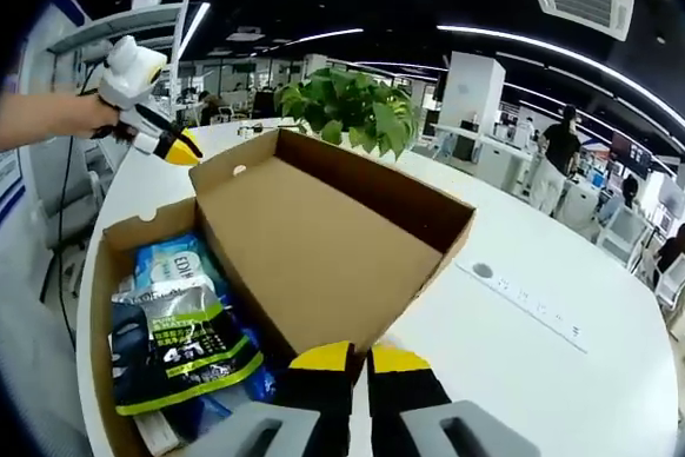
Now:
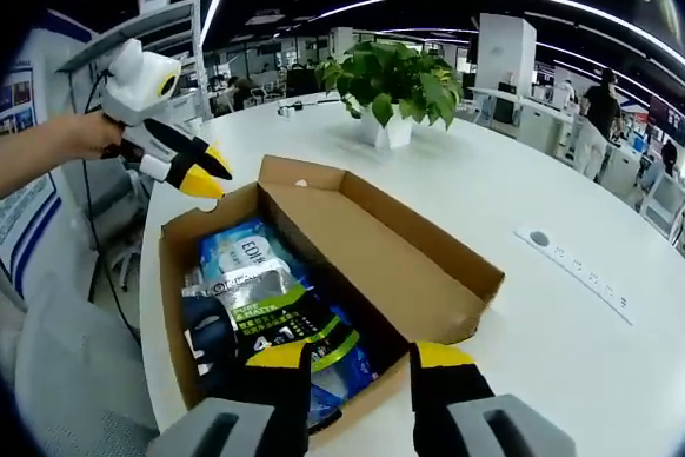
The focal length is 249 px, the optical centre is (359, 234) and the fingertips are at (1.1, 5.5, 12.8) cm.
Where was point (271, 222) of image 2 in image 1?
[203, 238]
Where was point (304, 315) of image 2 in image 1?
[217, 332]
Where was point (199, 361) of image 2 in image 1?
[115, 364]
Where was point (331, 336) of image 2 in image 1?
[237, 356]
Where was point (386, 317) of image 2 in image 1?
[288, 341]
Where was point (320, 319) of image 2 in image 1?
[231, 338]
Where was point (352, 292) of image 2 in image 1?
[261, 315]
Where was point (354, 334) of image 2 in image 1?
[259, 356]
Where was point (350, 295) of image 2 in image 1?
[259, 317]
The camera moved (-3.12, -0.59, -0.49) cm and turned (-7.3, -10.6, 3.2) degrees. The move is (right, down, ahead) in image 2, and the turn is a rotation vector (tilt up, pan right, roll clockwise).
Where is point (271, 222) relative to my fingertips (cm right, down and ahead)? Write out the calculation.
In image 1: (203, 238)
Lens distortion: too large to triangulate
Depth ≈ 32.0 cm
Right of the camera ≈ -11.8 cm
Down from the camera ≈ -1.7 cm
Offset = (right, down, depth) - fingertips = (-11.8, -1.7, 32.0) - (1.1, 5.5, 12.8) = (-12.9, -7.2, 19.2) cm
Is that point where the fingertips would close? no
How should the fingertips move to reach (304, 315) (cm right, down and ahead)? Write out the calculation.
In image 1: (217, 332)
Lens distortion: too large to triangulate
Depth ≈ 19.7 cm
Right of the camera ≈ -4.6 cm
Down from the camera ≈ 6.7 cm
Offset = (right, down, depth) - fingertips = (-4.6, 6.7, 19.7) - (1.1, 5.5, 12.8) = (-5.7, 1.2, 6.9) cm
Is that point where the fingertips would close? no
